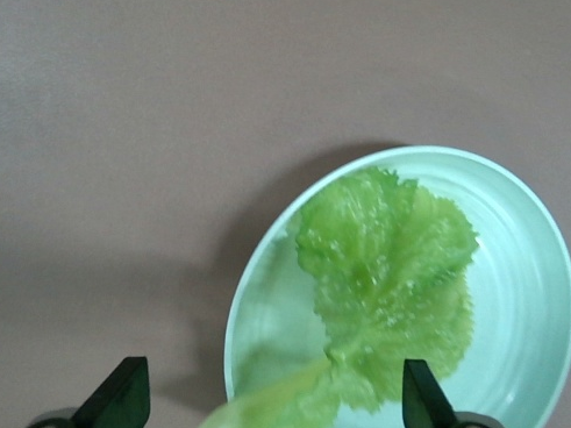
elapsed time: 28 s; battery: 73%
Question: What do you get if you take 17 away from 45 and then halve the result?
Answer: You get 14, since 45 minus 17 is 28 and half of that is 14.

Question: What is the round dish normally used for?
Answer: Serving or holding food

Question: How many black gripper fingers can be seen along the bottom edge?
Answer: Two

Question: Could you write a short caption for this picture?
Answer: A frilly lettuce leaf rests on a pale green plate as a gripper hovers above.

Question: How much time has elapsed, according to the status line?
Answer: The elapsed time is 28 seconds.

Question: depth of the mint green plate located at (533, 316)
(in millimetres) Roughly is fine.
Answer: About 254 mm

